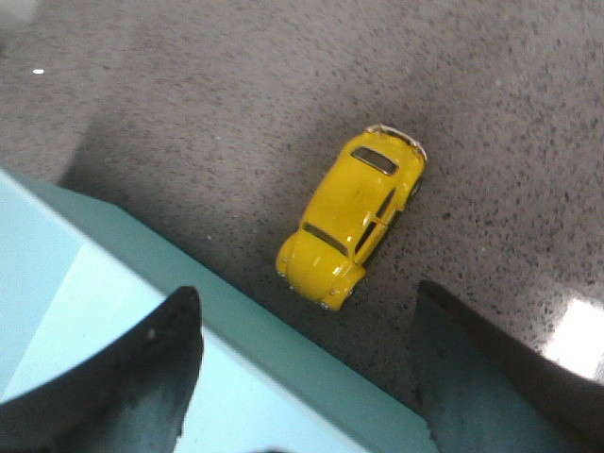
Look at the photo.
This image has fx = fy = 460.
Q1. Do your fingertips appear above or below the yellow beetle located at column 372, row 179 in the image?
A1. below

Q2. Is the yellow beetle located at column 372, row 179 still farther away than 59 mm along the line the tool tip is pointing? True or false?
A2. true

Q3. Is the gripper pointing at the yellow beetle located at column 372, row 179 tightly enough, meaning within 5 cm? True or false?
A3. true

